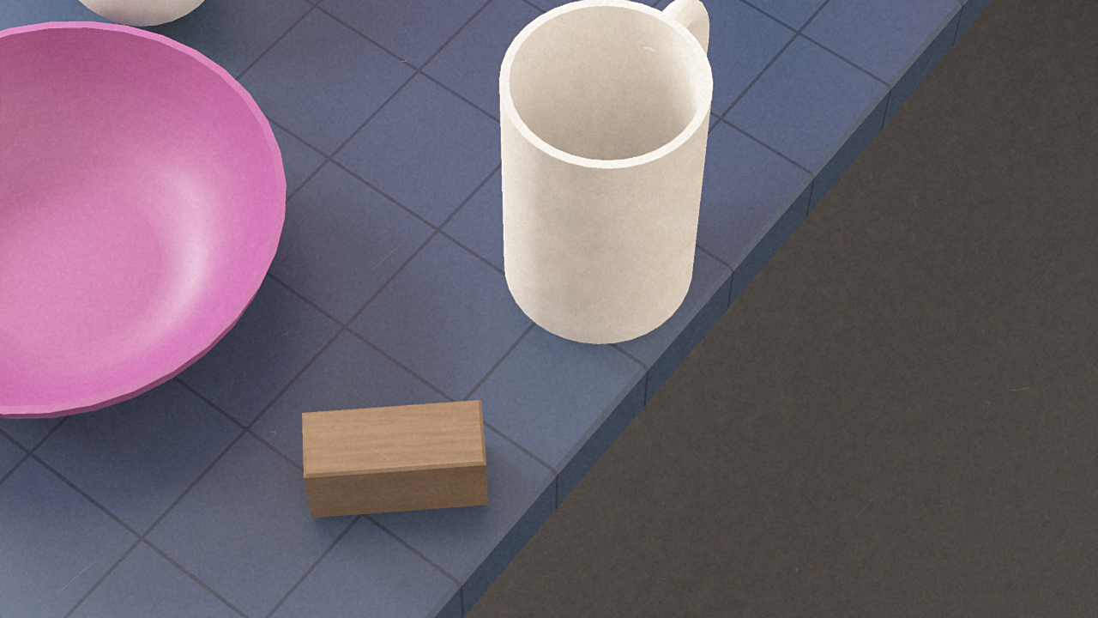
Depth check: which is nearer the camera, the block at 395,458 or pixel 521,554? the block at 395,458
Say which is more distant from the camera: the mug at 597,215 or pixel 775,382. pixel 775,382
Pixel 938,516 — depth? 1430 mm
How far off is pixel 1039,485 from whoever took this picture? 1442 mm
